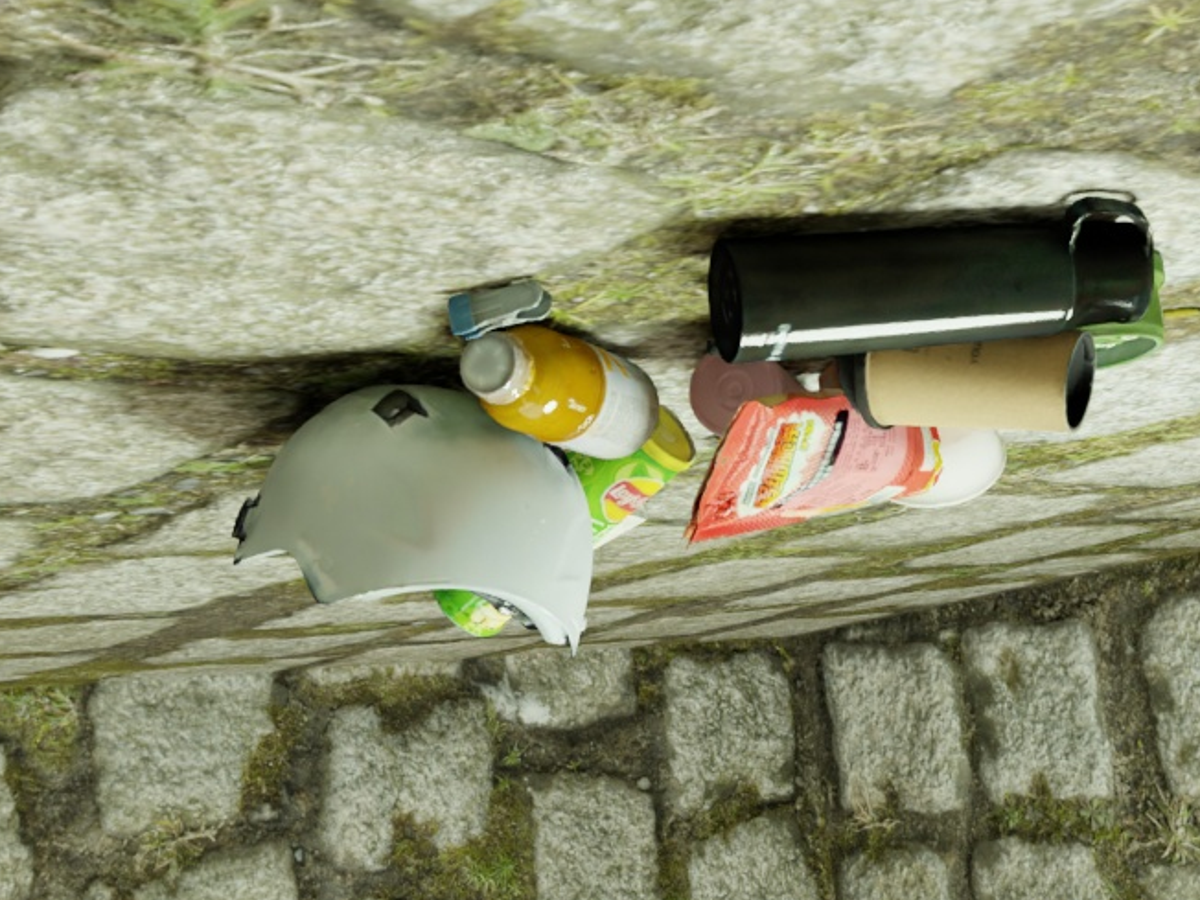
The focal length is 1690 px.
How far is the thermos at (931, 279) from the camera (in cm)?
92.5
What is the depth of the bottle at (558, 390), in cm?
104.6
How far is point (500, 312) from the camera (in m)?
0.923
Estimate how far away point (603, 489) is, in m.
1.204
